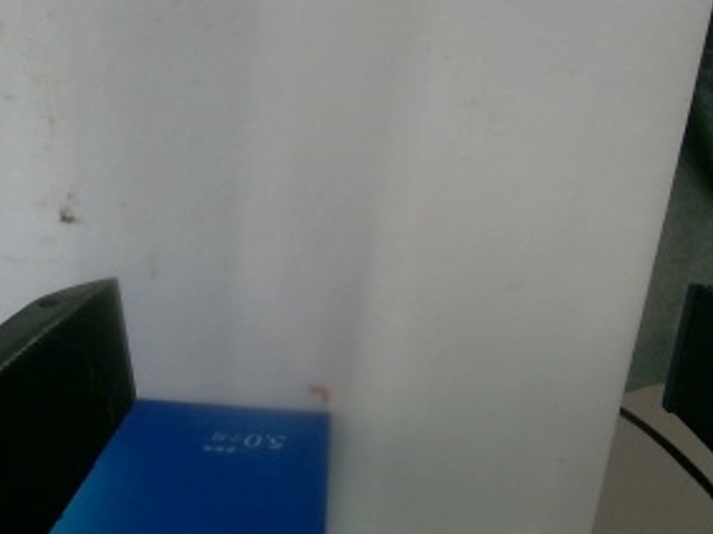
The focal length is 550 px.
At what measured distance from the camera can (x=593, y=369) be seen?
0.26 meters

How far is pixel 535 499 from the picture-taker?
0.28 metres

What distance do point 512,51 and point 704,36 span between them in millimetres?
76

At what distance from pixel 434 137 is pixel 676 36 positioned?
102mm

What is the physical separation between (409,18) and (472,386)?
16.4 cm

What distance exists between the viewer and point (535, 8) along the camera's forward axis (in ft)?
0.71

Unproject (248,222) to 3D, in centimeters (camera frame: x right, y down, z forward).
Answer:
(-4.7, -1.9, 23.6)

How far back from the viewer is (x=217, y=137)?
0.23 metres

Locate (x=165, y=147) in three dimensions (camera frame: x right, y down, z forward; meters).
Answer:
(-0.080, -0.050, 0.227)

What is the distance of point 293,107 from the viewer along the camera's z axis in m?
0.22

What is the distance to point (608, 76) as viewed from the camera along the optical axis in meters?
0.22

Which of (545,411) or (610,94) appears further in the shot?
(545,411)

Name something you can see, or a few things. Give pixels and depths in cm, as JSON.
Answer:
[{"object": "blue box", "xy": [197, 479], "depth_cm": 20.6}, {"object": "white sheet", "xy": [313, 205], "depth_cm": 23.5}]

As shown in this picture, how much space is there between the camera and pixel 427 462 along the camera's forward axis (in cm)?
27.1

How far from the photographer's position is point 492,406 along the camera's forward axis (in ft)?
0.86

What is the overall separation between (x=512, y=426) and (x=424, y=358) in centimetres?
5.8
